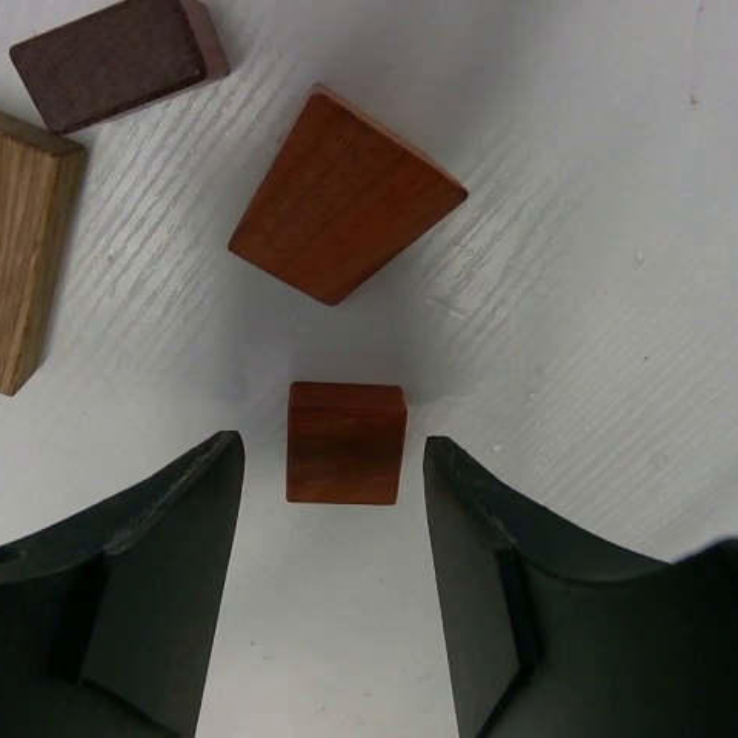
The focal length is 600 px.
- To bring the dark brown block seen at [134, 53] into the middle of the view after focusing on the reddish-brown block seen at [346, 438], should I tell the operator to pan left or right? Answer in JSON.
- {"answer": "left"}
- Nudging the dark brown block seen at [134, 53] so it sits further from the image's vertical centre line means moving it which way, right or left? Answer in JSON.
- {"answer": "left"}
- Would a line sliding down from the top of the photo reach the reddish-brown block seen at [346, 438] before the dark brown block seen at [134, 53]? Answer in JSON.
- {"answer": "no"}
